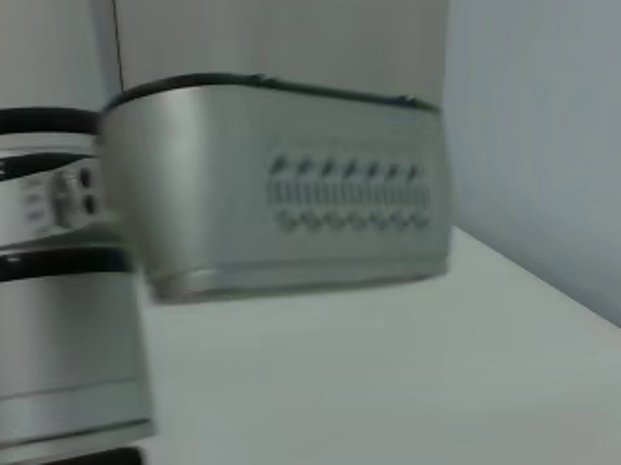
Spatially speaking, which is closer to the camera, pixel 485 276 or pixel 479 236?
pixel 485 276

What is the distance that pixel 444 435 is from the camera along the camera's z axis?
57.0cm

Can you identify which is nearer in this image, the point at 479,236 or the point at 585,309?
the point at 585,309

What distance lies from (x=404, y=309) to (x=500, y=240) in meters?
0.167

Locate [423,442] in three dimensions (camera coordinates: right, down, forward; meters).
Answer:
(0.055, 0.103, 0.564)

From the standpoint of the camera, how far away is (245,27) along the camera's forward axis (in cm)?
135.3

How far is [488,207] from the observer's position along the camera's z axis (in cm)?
84.6

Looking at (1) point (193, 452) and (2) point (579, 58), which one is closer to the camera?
(1) point (193, 452)

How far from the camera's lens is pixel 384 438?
568mm

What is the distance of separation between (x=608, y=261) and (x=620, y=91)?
0.106 m

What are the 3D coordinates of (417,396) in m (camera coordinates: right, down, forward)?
(0.056, 0.086, 0.606)

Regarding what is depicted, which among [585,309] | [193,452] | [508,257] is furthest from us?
[508,257]

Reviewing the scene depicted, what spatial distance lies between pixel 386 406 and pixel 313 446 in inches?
2.10

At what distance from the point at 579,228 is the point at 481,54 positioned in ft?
0.498

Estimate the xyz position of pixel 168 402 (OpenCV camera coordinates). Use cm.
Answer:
(-7.3, 8.8, 60.0)

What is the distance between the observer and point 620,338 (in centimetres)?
66.3

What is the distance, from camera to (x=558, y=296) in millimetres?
712

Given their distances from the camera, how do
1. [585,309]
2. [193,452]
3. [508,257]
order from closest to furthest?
[193,452], [585,309], [508,257]

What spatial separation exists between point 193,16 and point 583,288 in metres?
0.865

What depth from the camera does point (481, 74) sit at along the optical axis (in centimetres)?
83.1

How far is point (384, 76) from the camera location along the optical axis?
3.690ft

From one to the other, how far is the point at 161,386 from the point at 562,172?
30.9 cm

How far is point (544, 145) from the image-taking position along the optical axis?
0.773m
